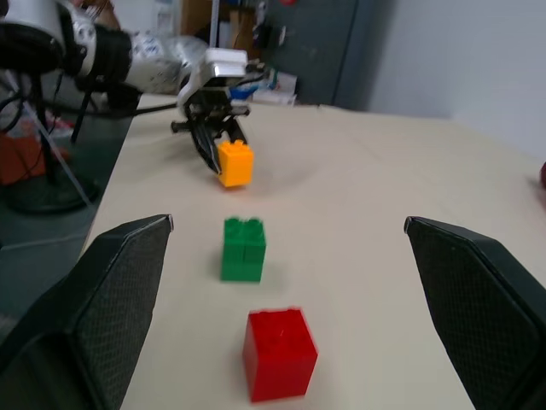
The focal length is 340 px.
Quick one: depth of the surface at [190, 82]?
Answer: 14.4 in
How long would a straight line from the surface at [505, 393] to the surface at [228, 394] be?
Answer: 6.1 in
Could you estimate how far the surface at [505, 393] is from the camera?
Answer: 2.4 in
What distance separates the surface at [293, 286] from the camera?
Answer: 10.3 in
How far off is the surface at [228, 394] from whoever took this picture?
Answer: 7.2 in
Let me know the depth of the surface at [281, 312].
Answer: 7.2 in
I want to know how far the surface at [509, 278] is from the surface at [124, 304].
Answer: 2.9 in
